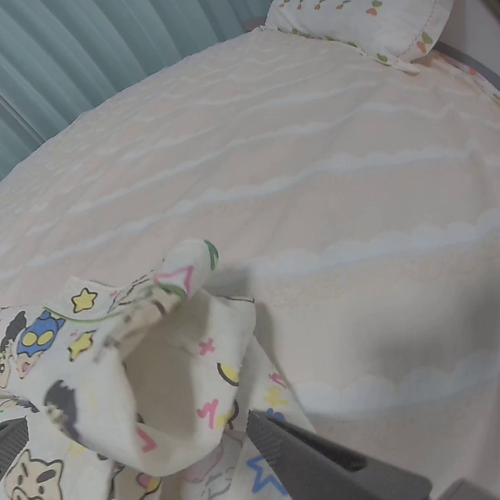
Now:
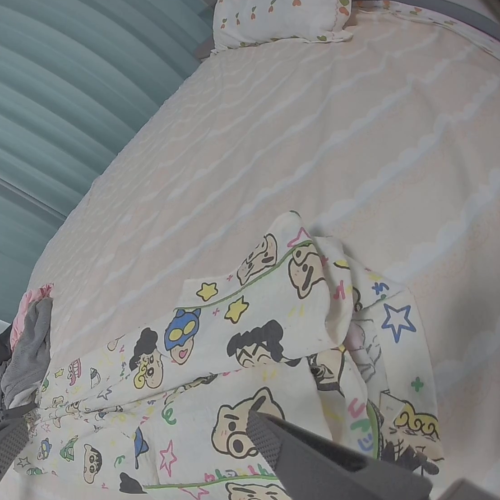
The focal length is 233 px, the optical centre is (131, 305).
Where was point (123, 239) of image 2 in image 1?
[62, 191]
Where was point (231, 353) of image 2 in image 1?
[45, 402]
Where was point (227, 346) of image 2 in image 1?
[48, 389]
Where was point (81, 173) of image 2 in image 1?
[75, 101]
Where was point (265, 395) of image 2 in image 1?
[56, 471]
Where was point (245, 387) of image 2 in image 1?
[50, 444]
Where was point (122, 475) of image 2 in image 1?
out of view
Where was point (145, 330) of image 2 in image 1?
[21, 313]
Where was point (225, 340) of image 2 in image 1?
[52, 379]
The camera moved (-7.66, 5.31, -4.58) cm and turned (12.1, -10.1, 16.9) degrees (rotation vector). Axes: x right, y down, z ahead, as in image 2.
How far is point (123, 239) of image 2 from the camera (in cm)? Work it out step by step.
In image 1: (62, 191)
Lens distortion: too large to triangulate
Depth: about 48.3 cm
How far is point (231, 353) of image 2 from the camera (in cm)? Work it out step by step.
In image 1: (45, 402)
Lens distortion: too large to triangulate
Depth: about 16.1 cm
